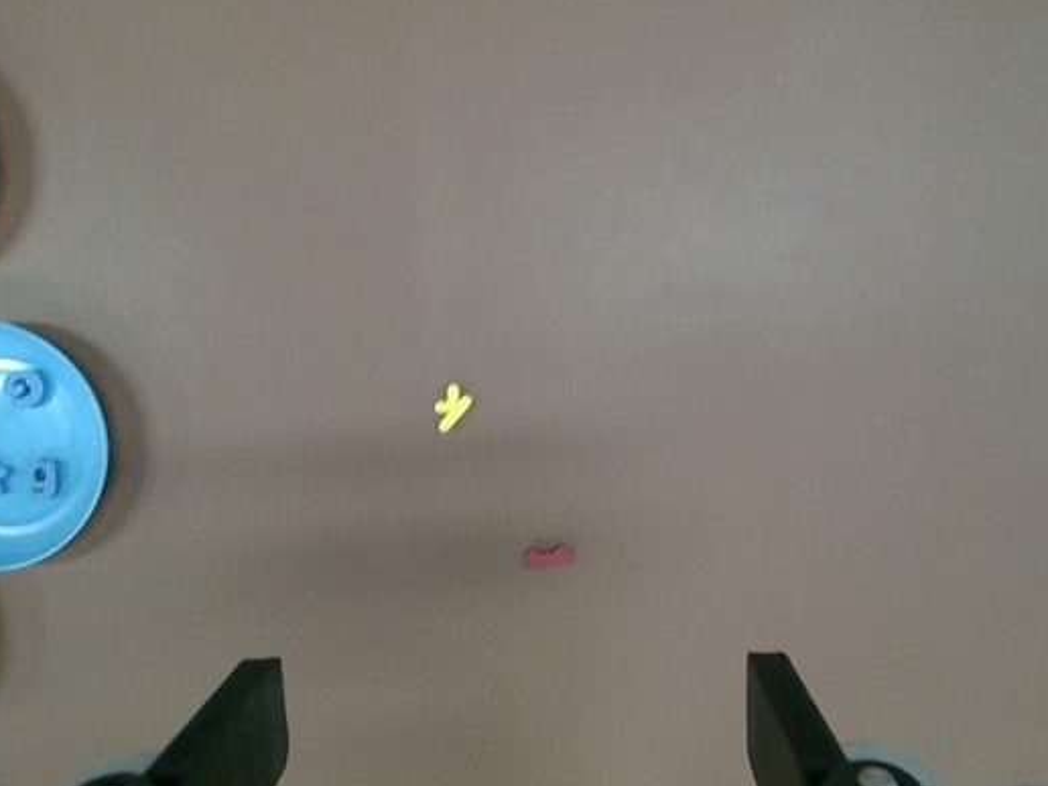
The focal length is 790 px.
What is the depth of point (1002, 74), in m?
0.587
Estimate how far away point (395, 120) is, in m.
0.604
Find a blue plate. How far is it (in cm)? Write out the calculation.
Location: (9, 425)
Edge pixels: (11, 325), (11, 569)
Size in pixels = 569 − 325 = 244 px
Physical size ≈ 19.3 cm
Depth = focal length × physical size / size in pixels = 790 × 19.3 / 244 = 62.5 cm
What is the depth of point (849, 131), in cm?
59.4
